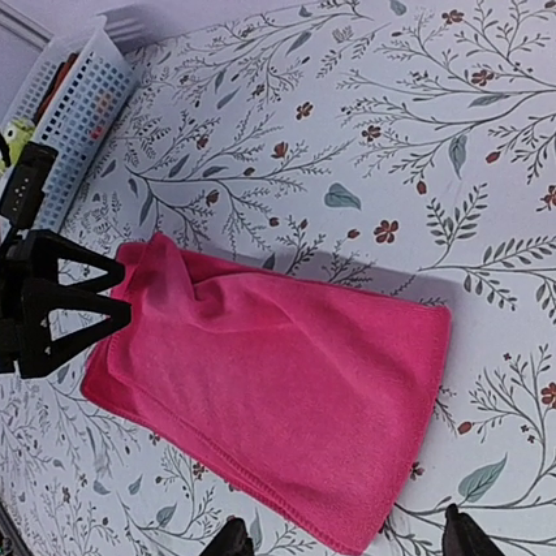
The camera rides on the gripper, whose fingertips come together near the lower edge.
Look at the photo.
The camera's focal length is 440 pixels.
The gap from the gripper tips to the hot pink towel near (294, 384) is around 177 millimeters.
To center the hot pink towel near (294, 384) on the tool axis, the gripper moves 29 millimeters left and 68 millimeters down.
